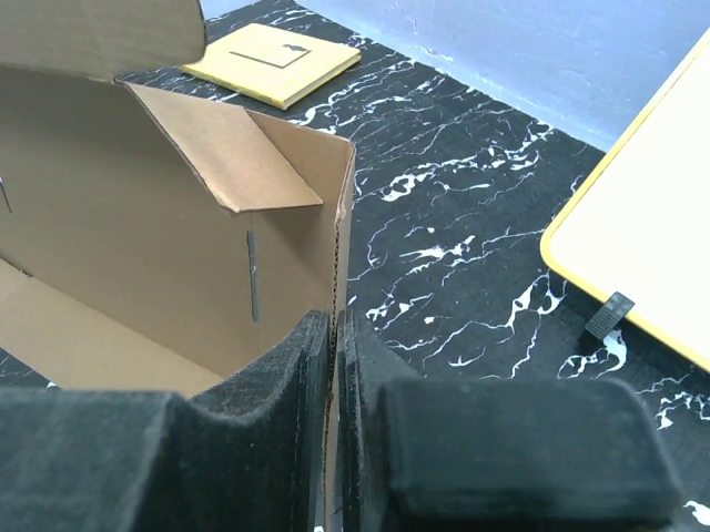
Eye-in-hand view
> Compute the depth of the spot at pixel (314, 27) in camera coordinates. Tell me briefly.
674 millimetres or so.
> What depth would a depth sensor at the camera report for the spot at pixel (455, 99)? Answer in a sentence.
I'd say 501 millimetres.
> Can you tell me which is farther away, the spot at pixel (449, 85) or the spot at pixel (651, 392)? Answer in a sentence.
The spot at pixel (449, 85), it's more distant.
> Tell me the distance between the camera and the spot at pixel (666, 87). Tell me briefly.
Maybe 291 millimetres.
